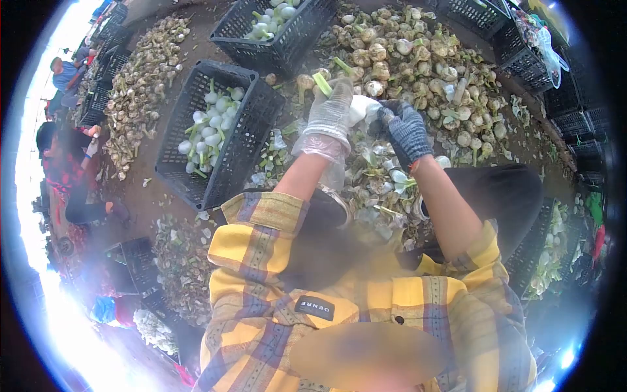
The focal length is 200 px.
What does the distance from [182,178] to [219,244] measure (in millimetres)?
522

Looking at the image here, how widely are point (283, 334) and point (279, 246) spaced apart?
0.392 ft

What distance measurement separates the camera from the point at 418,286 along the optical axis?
21.9 cm

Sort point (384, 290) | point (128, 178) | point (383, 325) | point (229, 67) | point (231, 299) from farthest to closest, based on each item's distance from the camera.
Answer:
1. point (128, 178)
2. point (229, 67)
3. point (384, 290)
4. point (231, 299)
5. point (383, 325)

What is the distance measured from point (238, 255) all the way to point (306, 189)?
4.99 inches

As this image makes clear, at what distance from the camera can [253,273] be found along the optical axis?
0.754 ft

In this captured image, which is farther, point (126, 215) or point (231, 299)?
point (126, 215)

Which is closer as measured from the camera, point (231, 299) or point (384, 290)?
point (231, 299)

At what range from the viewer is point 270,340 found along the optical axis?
6.48 inches

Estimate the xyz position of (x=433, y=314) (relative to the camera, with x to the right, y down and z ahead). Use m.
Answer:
(0.145, 0.144, 0.177)

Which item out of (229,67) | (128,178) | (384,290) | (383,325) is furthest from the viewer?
(128,178)

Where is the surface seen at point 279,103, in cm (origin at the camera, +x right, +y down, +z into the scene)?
(-11.3, -31.8, 65.0)

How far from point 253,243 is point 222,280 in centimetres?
6.9

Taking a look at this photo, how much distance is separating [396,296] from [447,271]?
0.396ft

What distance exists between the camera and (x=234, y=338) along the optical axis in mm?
153

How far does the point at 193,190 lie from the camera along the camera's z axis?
2.005ft

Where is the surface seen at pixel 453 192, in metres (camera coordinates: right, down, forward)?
(0.199, -0.003, 0.233)

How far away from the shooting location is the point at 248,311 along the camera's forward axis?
0.639 ft

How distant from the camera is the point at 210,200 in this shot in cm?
56.7

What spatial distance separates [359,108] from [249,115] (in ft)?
1.275

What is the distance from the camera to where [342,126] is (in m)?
0.255

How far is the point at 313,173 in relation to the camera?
0.910ft

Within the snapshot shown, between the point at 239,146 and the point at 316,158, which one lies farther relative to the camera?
the point at 239,146
